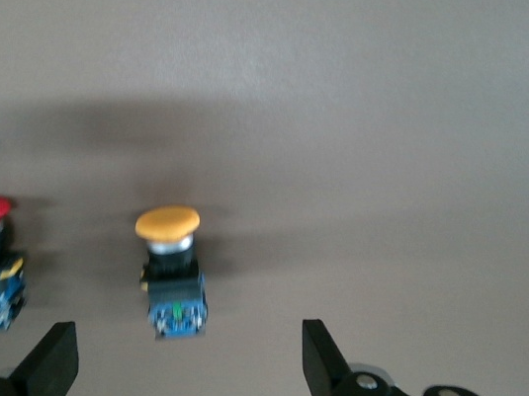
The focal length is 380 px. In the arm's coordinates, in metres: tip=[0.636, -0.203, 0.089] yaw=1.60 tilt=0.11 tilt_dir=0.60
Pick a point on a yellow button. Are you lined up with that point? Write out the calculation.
Yellow button: at (169, 271)
Where the gripper would land: (188, 258)
Offset right in the picture ~ -0.012 m
Offset up in the picture ~ -0.008 m
Picture right, in the arm's axes = (cos(yaw), sin(yaw)) = (cos(1.60), sin(1.60)) = (-0.029, 1.000)
Picture up, in the arm's axes = (-sin(yaw), cos(yaw)) = (-1.000, -0.029)
Move = offset right * picture right + offset up * picture up = -0.012 * (-0.029, 1.000) + (-0.008) * (-1.000, -0.029) = (0.008, -0.012) m
New position = tip + move = (0.636, -0.203) + (0.008, -0.012) = (0.644, -0.215) m
Distance to move = sqrt(0.008**2 + (-0.012)**2) = 0.014 m
Lined up (within 0.02 m)? 0.014 < 0.02, so yes
